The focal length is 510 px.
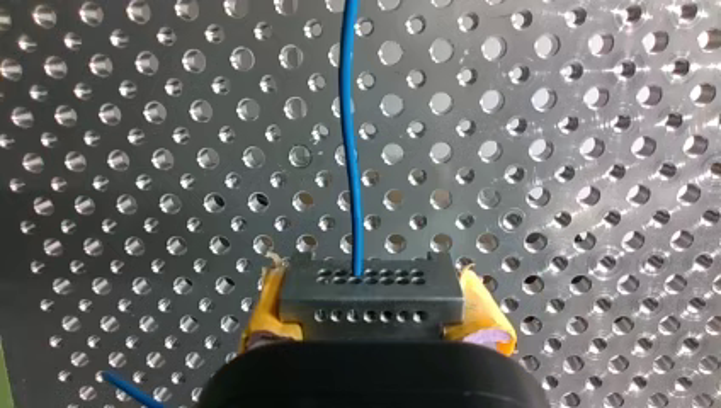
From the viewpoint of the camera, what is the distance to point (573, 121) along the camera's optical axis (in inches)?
8.18

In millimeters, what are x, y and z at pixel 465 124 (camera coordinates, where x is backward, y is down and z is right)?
(-212, -39, 42)

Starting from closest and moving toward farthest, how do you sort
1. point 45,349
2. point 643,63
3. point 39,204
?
point 643,63
point 39,204
point 45,349

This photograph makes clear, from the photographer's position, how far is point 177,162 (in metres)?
0.22

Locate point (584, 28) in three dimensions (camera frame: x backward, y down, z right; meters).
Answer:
(-0.196, -0.072, 0.084)

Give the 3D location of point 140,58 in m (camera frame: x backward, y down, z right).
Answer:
(-0.212, -0.066, -0.092)

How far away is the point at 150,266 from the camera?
24.0 cm

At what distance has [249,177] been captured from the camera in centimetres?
22.3

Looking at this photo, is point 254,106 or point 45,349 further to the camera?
point 45,349

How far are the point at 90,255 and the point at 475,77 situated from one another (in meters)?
0.19

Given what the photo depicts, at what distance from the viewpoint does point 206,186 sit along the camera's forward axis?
0.23 m

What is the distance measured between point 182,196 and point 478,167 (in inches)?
5.11

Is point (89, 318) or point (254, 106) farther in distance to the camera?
point (89, 318)

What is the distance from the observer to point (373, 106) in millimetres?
210

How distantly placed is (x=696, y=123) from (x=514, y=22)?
3.27 inches

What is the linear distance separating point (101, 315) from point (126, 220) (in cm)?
5.3

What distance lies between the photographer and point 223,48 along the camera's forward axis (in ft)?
0.68

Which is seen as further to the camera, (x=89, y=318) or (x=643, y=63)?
(x=89, y=318)

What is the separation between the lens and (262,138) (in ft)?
0.71

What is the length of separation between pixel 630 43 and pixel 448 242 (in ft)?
0.35

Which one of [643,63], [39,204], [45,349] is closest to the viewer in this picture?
[643,63]

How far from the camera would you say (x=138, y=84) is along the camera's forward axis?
8.45 inches

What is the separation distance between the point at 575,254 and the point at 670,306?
1.96 inches
